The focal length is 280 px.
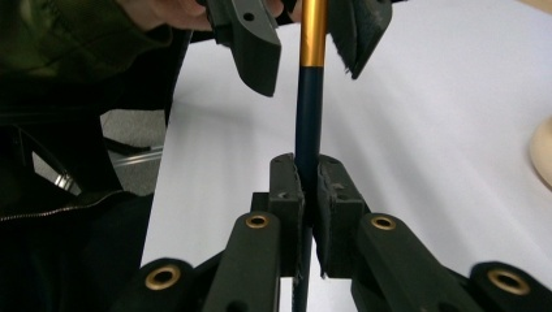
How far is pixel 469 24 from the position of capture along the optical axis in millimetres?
386

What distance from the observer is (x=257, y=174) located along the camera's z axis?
25.5 centimetres

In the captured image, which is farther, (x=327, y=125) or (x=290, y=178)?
(x=327, y=125)

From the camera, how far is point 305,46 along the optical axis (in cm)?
8.7

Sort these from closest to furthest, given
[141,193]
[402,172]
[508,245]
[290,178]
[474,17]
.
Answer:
[290,178], [508,245], [402,172], [474,17], [141,193]

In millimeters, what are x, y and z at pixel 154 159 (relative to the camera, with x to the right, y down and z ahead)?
(-577, 16, 1344)

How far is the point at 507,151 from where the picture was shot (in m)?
0.229

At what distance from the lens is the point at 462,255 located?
0.587ft

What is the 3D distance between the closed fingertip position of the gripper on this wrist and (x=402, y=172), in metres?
0.153

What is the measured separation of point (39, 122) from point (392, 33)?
47.6 centimetres

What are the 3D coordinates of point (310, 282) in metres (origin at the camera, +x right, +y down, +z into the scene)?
(0.023, 0.082, 0.183)

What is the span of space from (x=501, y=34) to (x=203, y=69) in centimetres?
39.7

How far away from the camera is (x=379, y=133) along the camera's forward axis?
0.266 metres

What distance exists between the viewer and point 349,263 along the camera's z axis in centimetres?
7.8

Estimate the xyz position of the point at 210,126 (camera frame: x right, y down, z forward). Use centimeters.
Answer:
(-7.3, -3.3, 31.7)

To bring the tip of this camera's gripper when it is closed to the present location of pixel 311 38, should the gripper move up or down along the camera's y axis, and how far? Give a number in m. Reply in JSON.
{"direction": "up", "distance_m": 0.042}

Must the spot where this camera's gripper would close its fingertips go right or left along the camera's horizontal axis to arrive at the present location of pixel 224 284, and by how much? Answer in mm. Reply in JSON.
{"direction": "left", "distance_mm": 18}

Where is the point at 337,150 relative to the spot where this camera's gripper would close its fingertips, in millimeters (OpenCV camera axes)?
(48, -12, 148)

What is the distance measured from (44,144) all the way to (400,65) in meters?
0.486

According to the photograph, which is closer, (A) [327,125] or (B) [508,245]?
(B) [508,245]

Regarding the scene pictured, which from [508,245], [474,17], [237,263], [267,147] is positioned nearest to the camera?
[237,263]

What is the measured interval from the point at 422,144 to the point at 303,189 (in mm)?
195

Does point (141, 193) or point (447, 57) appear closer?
point (447, 57)

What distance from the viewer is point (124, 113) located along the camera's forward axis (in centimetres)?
170.6

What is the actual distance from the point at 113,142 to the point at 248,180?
1305 mm

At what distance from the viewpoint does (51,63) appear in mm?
255

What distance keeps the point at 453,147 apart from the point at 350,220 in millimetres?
214
